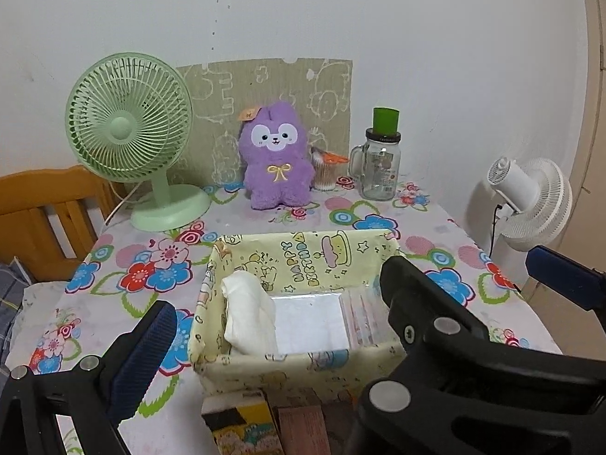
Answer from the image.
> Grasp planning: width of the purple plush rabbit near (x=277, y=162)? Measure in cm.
Something like 13.7 cm.
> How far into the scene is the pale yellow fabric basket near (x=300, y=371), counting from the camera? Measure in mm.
182 mm.
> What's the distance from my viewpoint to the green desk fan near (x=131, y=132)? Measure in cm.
It's roughly 35.7 cm from the lens.
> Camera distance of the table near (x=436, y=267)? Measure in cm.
Somewhere near 39.1 cm.
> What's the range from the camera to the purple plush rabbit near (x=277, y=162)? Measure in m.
About 0.526 m.
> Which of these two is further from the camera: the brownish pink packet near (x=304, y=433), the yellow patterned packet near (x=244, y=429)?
Farther: the brownish pink packet
